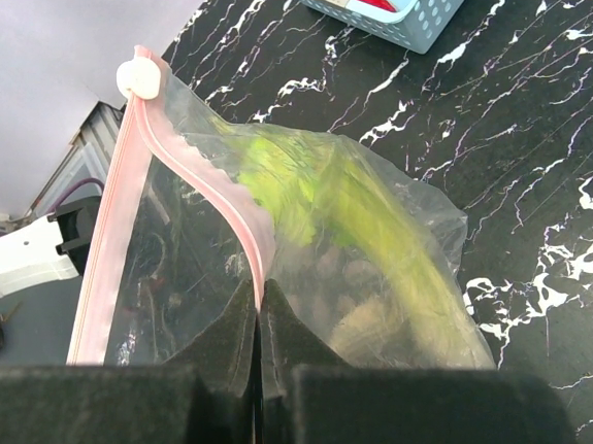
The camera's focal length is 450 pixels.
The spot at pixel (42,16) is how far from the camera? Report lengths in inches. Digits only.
24
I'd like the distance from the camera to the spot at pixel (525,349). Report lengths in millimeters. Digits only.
374
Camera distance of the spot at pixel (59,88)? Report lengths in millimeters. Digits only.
689
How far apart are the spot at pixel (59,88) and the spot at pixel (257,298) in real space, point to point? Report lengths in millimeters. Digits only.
716
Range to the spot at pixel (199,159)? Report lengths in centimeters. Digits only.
12
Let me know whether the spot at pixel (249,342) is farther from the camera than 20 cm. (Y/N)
N
